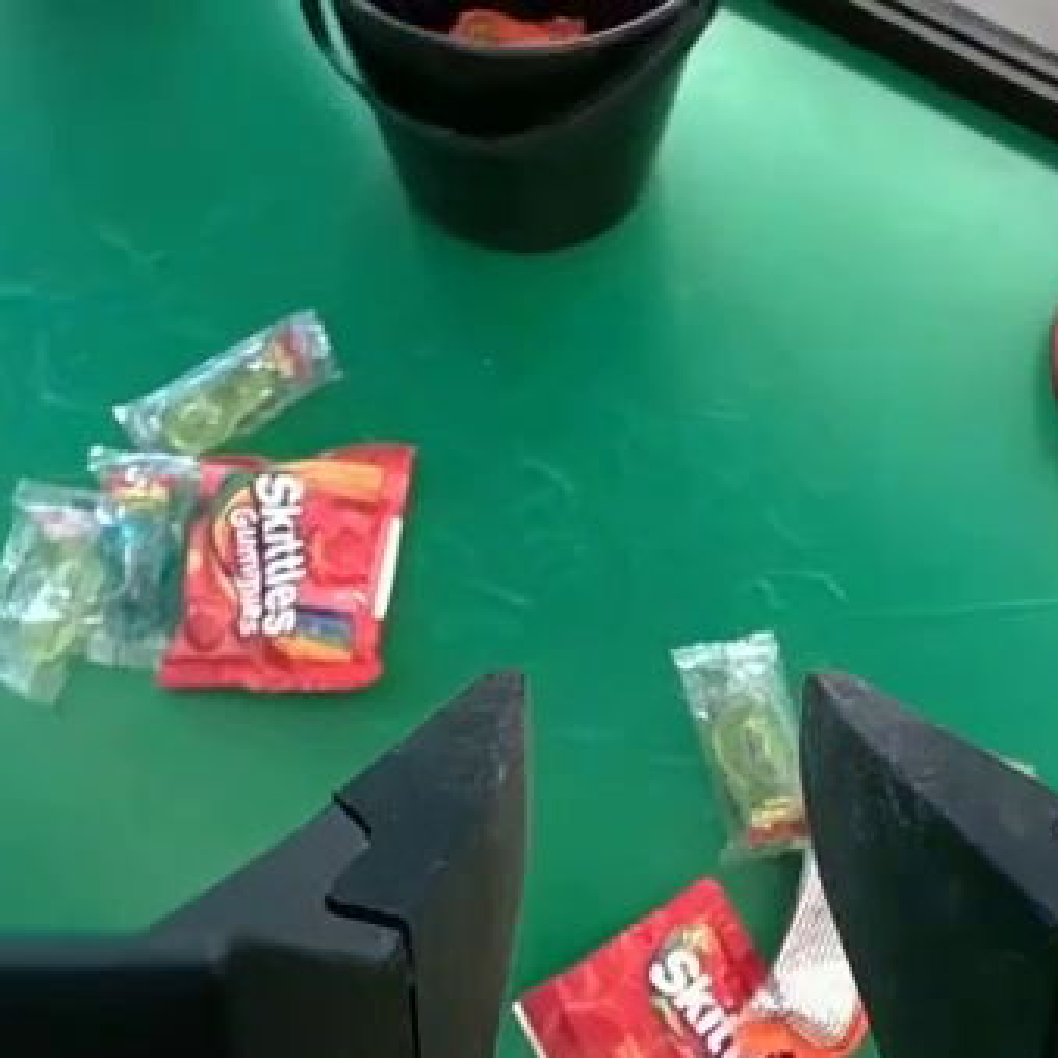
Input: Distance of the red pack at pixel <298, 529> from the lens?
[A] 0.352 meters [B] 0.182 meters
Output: A
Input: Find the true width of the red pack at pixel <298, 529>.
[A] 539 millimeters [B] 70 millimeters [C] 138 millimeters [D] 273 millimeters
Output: B
